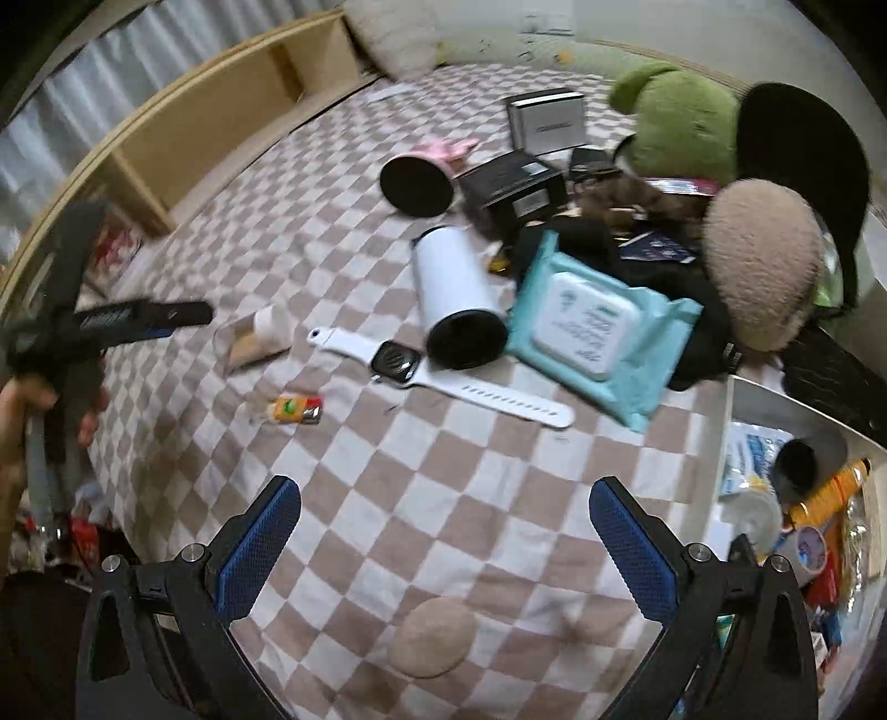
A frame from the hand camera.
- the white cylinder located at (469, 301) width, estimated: 0.058 metres
